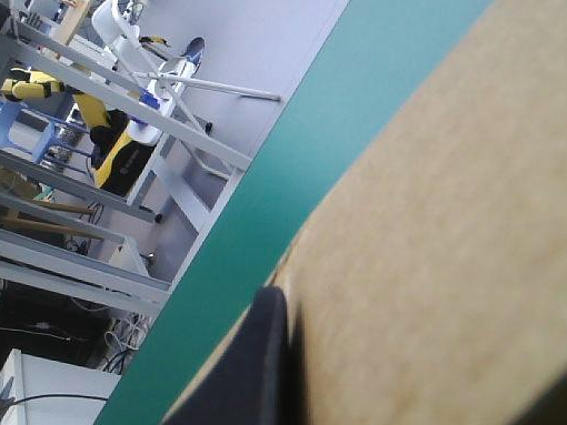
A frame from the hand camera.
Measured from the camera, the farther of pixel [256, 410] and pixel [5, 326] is pixel [5, 326].
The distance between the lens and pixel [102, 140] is 3.12m.
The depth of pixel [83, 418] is 1.34m.
